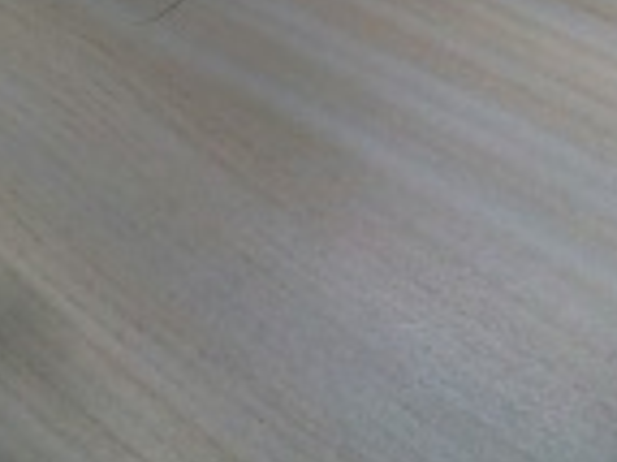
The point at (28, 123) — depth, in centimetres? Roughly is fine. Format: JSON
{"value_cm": 11}
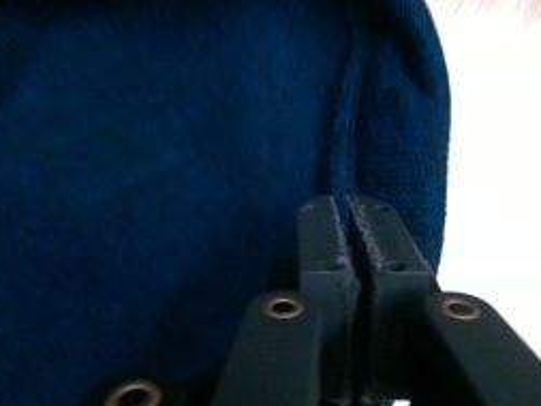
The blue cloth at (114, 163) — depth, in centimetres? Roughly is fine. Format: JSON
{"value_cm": 11}
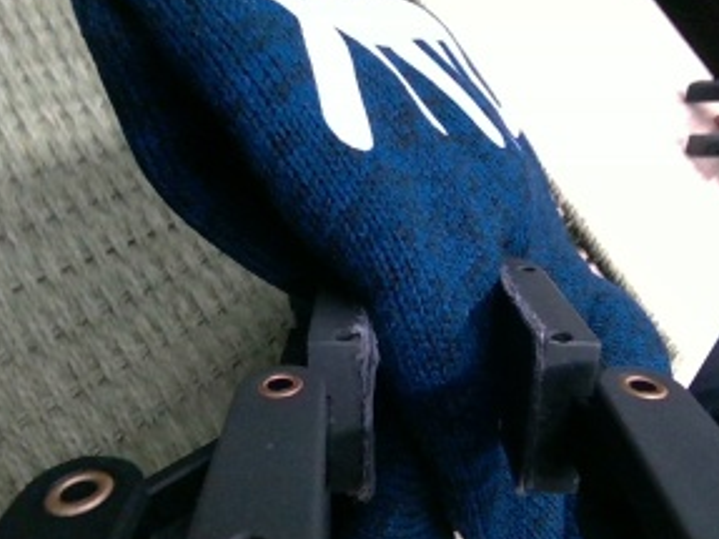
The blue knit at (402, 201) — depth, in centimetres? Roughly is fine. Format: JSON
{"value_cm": 9}
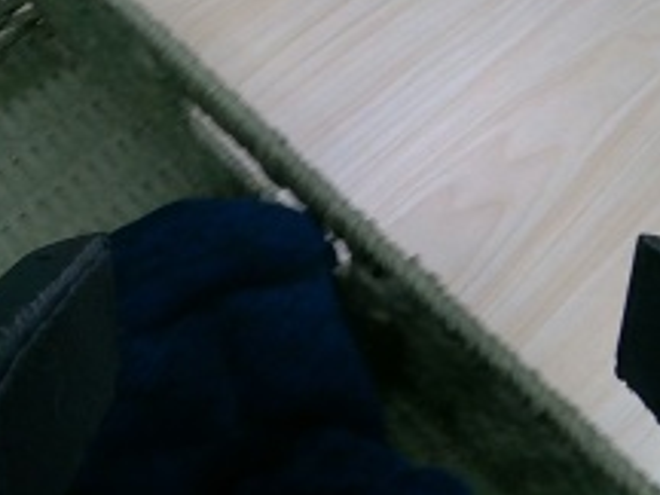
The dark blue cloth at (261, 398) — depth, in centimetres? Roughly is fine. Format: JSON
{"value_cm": 15}
